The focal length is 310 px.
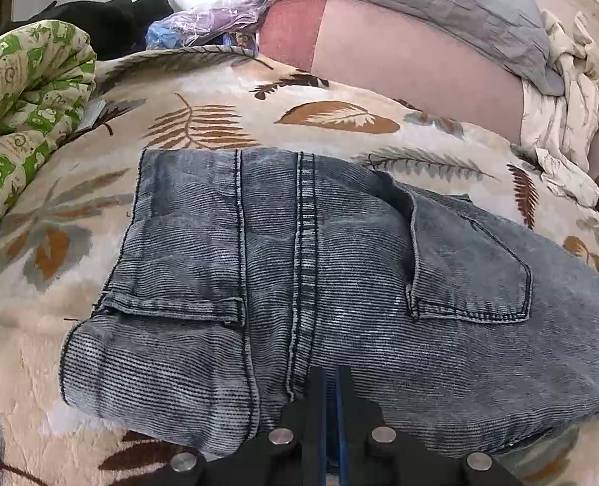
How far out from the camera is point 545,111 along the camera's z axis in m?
0.435

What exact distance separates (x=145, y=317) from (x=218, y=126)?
0.255m

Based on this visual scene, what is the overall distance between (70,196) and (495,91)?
0.655 m

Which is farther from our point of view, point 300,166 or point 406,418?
point 300,166

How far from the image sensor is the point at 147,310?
0.109 meters

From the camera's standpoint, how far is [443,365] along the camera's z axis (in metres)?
0.108

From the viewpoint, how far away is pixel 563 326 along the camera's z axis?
12.7 centimetres

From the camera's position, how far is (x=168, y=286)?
0.117 m

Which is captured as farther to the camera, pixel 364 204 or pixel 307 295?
pixel 364 204

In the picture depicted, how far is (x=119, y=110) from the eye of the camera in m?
0.307

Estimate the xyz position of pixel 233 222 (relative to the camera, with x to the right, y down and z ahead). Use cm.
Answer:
(-3.1, -1.0, 14.1)

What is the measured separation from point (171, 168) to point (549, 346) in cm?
23.0

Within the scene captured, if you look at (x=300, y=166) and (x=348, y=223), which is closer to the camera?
(x=348, y=223)

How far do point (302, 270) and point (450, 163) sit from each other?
0.321 metres

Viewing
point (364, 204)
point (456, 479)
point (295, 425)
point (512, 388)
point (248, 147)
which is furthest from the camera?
point (248, 147)

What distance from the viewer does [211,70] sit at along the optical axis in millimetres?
404

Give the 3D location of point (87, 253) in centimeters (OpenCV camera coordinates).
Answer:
(-13.8, 0.0, 16.6)

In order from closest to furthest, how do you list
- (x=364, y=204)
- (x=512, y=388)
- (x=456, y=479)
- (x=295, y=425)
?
(x=456, y=479), (x=295, y=425), (x=512, y=388), (x=364, y=204)

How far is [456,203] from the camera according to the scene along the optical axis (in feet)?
0.590

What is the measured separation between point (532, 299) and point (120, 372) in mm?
202

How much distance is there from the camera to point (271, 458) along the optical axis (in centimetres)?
5.9

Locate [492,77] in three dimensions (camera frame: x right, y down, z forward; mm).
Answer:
(348, -335, 439)

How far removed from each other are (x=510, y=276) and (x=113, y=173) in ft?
0.995
